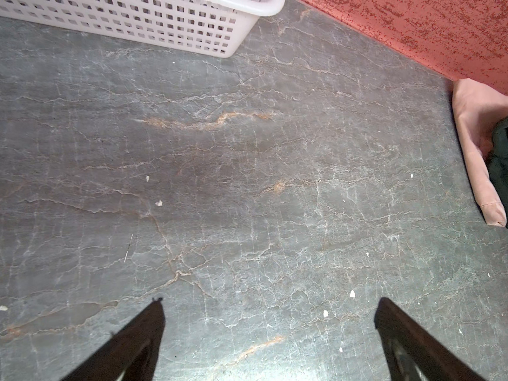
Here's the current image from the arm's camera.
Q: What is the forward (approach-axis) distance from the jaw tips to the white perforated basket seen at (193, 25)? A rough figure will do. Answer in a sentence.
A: Moving straight along its axis, the tool tip reaches the level of the white perforated basket after 23 centimeters.
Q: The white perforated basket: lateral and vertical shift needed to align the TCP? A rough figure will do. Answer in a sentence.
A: The end effector points straight at the white perforated basket after shifting 8 centimeters to the left and 13 centimeters up.
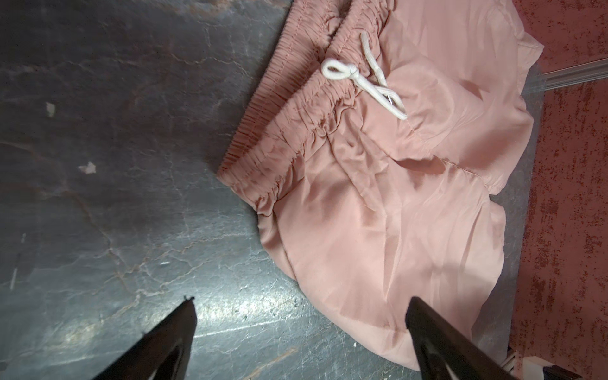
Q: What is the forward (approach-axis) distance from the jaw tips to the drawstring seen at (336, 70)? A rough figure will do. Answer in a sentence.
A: Moving straight along its axis, the tool tip reaches the level of the drawstring seen at (336, 70) after 12 centimeters.
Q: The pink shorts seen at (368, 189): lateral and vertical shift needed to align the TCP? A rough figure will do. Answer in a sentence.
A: The end effector points straight at the pink shorts after shifting 6 centimeters to the right and 1 centimeter up.
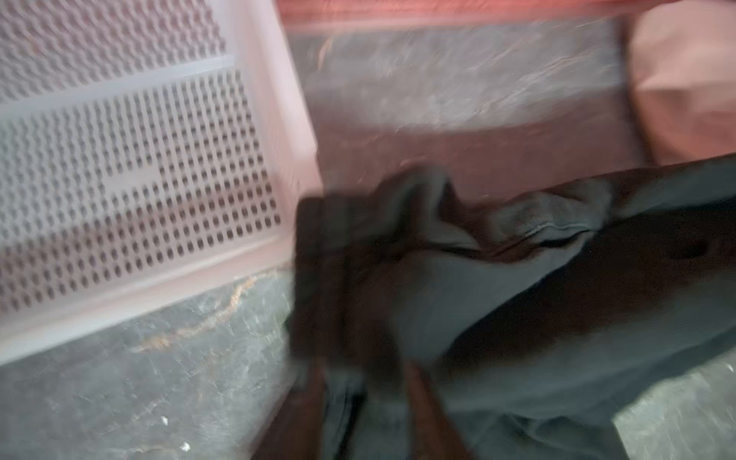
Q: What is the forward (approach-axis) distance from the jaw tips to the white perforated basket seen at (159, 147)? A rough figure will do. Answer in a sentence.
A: Moving straight along its axis, the tool tip reaches the level of the white perforated basket after 22 centimeters.
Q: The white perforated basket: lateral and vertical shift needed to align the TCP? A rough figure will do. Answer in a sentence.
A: The end effector points straight at the white perforated basket after shifting 21 centimeters to the left and 4 centimeters up.
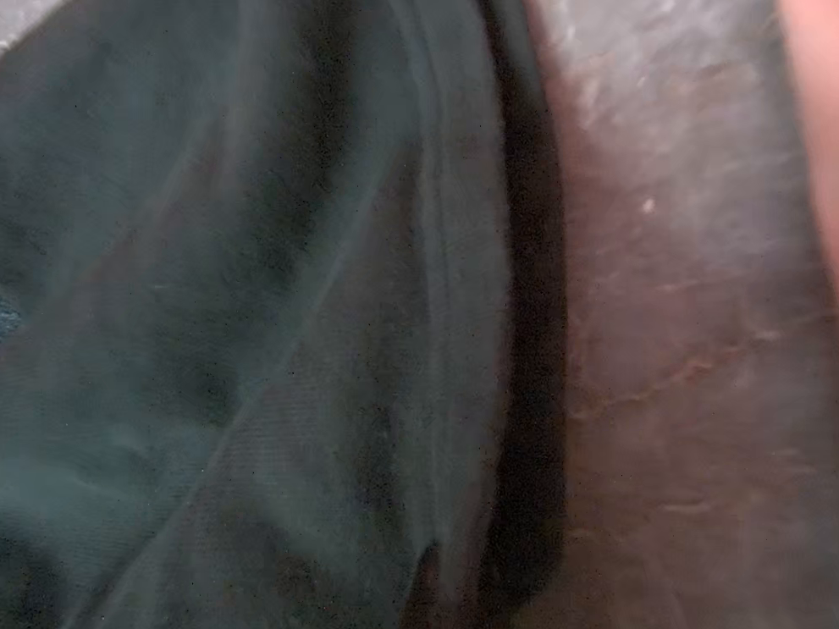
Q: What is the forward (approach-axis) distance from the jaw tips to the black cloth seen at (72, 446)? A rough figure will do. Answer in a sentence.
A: Moving straight along its axis, the tool tip reaches the level of the black cloth after 4 centimeters.
